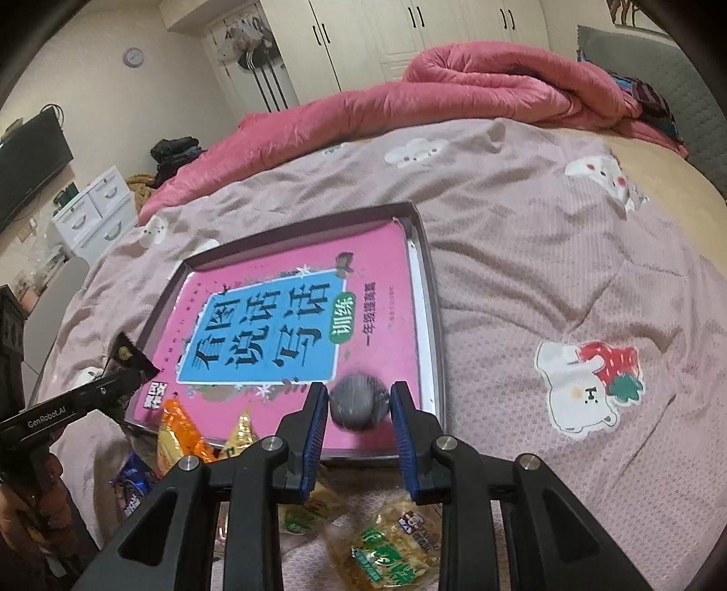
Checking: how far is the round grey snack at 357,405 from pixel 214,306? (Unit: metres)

about 0.216 m

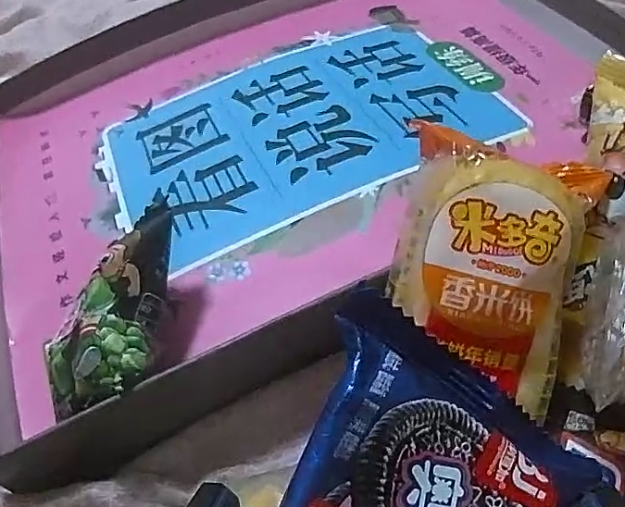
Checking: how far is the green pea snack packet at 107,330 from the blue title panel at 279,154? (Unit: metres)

about 0.112 m

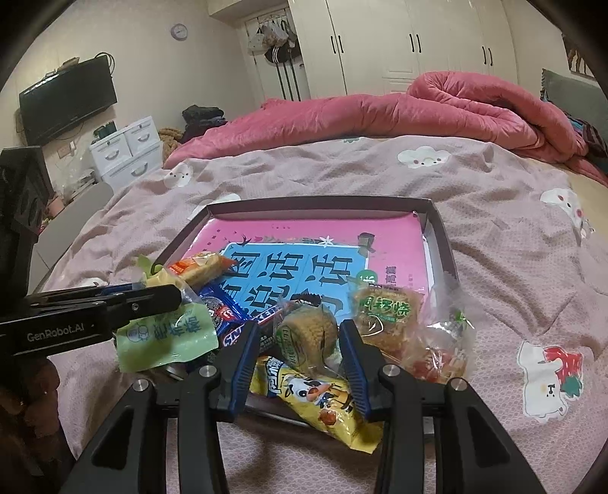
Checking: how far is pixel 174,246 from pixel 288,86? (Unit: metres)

about 3.280 m

